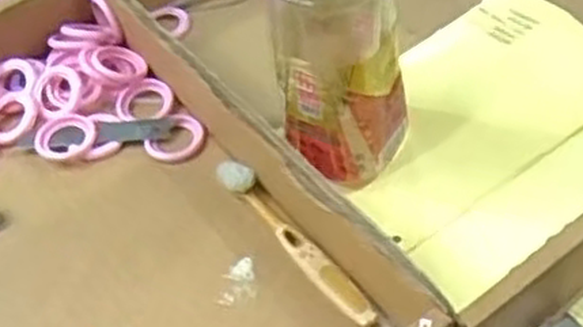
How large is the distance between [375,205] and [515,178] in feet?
0.280

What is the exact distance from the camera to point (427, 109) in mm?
549

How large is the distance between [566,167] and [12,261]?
1.066 ft

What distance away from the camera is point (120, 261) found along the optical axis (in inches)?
19.84

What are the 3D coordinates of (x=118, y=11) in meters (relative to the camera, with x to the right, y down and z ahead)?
(-0.116, -0.103, 0.591)

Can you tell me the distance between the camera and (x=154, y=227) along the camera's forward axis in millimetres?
518

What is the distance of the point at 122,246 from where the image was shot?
1.679ft

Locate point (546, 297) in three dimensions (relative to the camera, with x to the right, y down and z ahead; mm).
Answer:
(134, 70, 455)

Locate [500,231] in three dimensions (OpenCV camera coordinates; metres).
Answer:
(0.118, 0.038, 0.489)

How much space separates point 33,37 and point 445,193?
11.95 inches

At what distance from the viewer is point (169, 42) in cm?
54.7

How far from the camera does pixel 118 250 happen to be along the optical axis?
1.672 feet

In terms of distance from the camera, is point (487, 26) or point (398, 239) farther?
point (487, 26)

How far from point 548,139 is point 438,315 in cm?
17.1

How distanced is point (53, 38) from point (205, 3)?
0.113 m

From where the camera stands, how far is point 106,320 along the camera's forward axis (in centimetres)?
48.0

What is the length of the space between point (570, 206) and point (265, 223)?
0.174 m

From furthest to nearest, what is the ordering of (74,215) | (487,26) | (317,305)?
(487,26) → (74,215) → (317,305)

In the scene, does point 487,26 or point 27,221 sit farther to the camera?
point 487,26

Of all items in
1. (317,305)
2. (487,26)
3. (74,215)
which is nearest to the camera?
(317,305)

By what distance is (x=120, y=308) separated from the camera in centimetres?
48.4

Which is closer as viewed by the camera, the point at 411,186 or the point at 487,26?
the point at 411,186

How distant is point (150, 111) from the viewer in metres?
0.587
